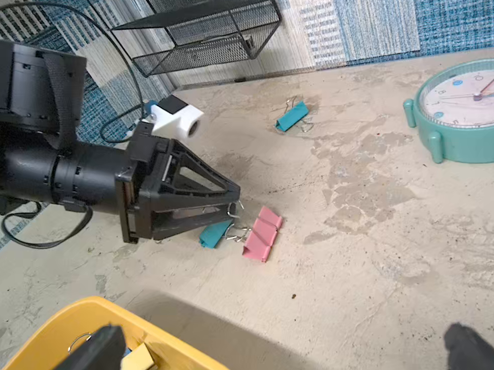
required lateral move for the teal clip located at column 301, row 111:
Right.
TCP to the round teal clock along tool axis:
10 inches.
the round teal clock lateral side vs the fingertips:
Right.
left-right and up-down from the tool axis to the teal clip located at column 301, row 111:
Right by 1 inch; down by 4 inches.
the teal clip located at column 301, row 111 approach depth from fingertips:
17 inches.
